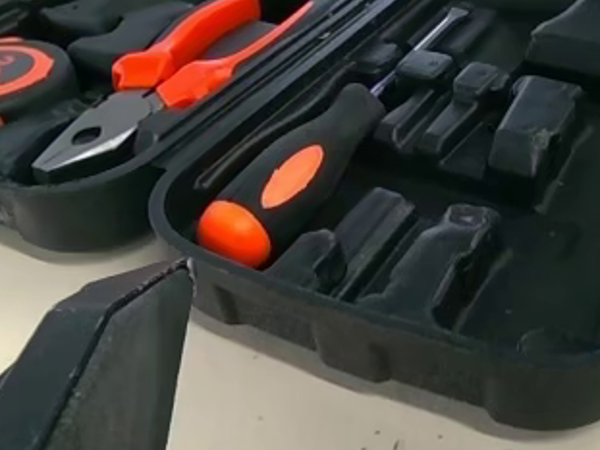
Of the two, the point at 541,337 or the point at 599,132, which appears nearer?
the point at 541,337

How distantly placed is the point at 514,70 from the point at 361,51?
0.193 ft

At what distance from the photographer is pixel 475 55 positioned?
297 millimetres

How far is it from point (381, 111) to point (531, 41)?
0.072 metres

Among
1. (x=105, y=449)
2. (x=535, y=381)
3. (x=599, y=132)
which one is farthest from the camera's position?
(x=599, y=132)

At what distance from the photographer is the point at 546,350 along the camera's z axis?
0.178 meters

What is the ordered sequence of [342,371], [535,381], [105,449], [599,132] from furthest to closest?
1. [599,132]
2. [342,371]
3. [535,381]
4. [105,449]

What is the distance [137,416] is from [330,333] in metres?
0.102

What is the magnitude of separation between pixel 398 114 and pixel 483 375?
11.5 centimetres

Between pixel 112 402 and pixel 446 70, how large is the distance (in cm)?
21.8

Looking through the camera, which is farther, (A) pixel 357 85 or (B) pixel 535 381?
(A) pixel 357 85

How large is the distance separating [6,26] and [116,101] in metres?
0.097

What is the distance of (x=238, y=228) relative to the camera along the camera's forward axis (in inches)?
8.23

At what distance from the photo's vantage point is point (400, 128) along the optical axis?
0.250 meters

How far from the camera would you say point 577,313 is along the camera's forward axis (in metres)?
0.197

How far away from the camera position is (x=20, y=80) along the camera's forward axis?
0.918 ft

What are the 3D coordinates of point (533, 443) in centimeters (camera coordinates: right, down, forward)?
(5.7, 5.3, 18.0)

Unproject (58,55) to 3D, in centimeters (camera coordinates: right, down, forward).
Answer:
(-8.9, -6.3, 29.8)

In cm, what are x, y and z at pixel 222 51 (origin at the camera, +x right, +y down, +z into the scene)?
(-2.9, -6.6, 29.8)

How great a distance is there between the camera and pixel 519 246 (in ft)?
0.714

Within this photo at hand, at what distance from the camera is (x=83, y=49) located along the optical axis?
304 mm

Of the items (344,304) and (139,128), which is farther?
(139,128)

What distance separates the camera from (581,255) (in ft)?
0.697
